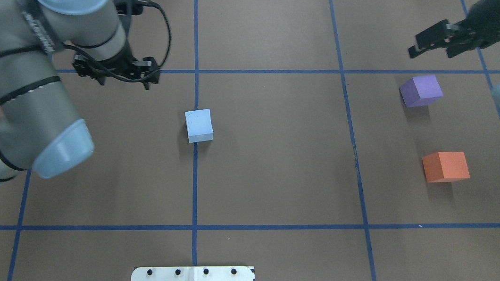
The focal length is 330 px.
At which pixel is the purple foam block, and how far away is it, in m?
(419, 90), 0.822 m
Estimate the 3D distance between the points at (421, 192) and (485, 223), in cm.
15.1
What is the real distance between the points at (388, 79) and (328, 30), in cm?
21.0
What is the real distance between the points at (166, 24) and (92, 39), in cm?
54.3
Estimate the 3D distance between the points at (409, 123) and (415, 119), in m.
0.02
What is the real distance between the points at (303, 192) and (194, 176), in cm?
26.5
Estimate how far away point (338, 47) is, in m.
0.93
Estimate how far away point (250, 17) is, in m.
0.97
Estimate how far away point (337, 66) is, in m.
0.91
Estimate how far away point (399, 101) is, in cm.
87.4
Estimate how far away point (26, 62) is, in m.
0.38
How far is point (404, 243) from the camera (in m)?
0.75
